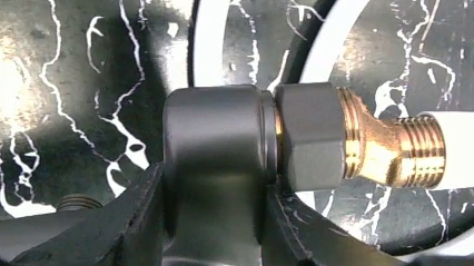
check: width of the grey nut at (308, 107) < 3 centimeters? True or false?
true
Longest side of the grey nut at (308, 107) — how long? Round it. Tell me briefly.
From one end to the other, the grey nut at (308, 107) is roughly 3 centimeters.
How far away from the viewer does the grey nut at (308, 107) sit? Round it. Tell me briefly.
The estimated depth of the grey nut at (308, 107) from the camera is 11 centimeters.
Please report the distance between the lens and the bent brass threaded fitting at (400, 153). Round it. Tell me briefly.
The bent brass threaded fitting at (400, 153) sits 11 centimeters from the camera.
